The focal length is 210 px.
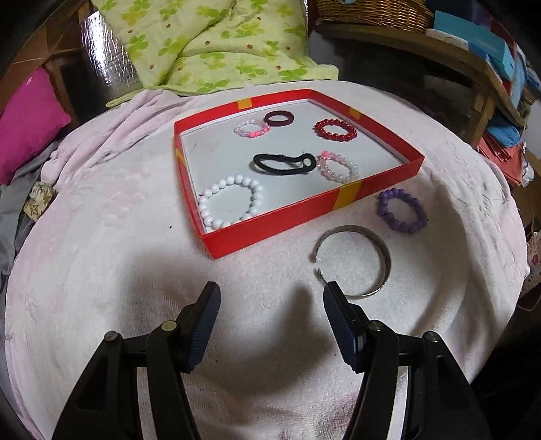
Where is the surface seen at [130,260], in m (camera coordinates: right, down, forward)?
(-0.134, 0.027, 0.166)

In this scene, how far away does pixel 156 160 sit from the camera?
0.270m

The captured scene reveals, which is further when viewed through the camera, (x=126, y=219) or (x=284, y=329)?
(x=126, y=219)

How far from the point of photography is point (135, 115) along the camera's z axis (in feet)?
1.144

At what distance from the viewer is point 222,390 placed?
105 millimetres

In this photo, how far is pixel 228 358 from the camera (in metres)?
0.118

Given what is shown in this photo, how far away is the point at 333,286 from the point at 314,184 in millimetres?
123

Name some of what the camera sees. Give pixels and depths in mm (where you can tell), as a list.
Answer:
- dark ring band [279, 118]
- magenta cushion [27, 118]
- black hair tie [284, 162]
- blanket-covered round table [101, 257]: 168 mm
- red bead bracelet [334, 129]
- white bead bracelet [230, 203]

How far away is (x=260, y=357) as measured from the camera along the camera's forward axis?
0.118 metres

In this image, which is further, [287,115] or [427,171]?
[287,115]

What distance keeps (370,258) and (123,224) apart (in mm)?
254

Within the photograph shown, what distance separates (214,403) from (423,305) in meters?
0.169

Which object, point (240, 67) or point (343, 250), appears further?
point (240, 67)

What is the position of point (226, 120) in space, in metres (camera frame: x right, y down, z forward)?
(-0.074, -0.186, 0.305)

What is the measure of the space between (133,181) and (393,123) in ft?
1.538

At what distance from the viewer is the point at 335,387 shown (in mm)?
103

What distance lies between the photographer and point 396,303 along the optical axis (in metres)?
0.129

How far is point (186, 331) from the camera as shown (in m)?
0.073
